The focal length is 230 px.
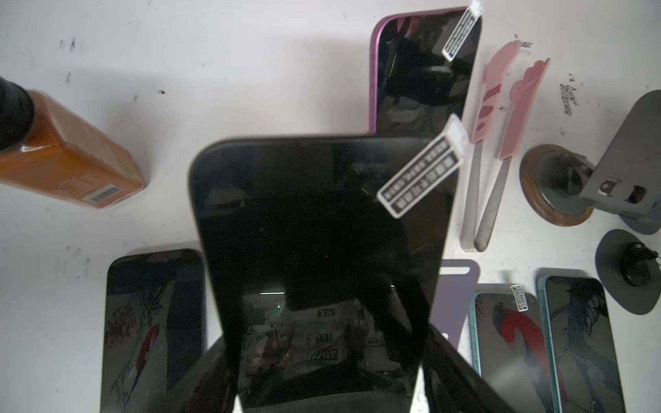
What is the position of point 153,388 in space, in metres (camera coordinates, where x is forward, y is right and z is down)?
(0.174, -0.132, 0.131)

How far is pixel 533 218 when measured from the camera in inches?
10.36

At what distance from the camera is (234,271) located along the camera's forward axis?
0.223 feet

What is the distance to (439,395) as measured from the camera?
0.260 feet

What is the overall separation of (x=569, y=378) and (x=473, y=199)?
0.578 ft

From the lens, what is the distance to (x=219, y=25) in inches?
10.32

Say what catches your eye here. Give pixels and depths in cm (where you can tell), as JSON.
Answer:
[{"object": "empty stand", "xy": [458, 285], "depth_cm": 14.4}, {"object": "phone", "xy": [315, 250]}]

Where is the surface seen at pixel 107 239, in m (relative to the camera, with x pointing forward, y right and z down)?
(0.199, -0.189, 0.030)

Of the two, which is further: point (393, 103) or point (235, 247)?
point (393, 103)

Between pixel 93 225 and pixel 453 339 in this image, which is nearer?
pixel 453 339

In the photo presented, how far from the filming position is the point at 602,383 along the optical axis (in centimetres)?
22.3

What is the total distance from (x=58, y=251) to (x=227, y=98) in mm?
189

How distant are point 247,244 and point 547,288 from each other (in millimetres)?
306

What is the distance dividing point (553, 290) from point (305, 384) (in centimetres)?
28.1

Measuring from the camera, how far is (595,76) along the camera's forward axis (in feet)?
1.08

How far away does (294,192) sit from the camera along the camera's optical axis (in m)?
0.06

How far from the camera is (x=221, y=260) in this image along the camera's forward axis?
67mm

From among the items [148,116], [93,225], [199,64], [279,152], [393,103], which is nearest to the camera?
[279,152]
